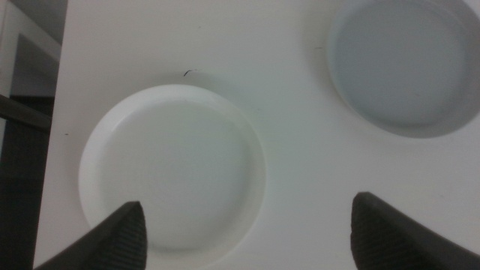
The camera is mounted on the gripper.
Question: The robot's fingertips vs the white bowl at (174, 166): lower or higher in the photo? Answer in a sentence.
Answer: In the photo, the robot's fingertips appear lower than the white bowl at (174, 166).

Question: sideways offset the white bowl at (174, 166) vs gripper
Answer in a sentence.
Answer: I need to move sideways to line up with the white bowl at (174, 166), and the move is 7.3 cm left.

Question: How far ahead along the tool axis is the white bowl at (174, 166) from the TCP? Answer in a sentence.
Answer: Counting only the direction the gripper points, the white bowl at (174, 166) is ahead of the jaw tips by 22.2 cm.

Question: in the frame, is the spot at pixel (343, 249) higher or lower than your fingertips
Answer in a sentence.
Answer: The spot at pixel (343, 249) is lower in the frame.

